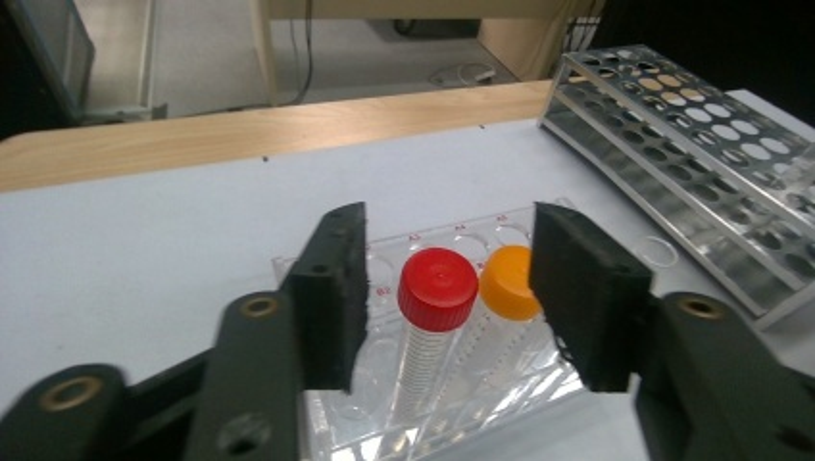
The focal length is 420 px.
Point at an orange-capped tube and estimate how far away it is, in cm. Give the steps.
Pixel: (510, 283)
Edge pixels: (500, 248), (514, 320)
Size in the image = √((514 - 500)² + (320 - 248)²) = 73 px
True size ≈ 2.1 cm
Distance from the camera = focal length · true size / size in the image = 420 · 2.1 / 73 = 12.1 cm
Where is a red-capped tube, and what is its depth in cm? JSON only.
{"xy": [437, 289], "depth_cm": 10.6}
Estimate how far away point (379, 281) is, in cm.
17.6
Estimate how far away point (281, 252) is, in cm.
26.7
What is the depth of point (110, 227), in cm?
26.3
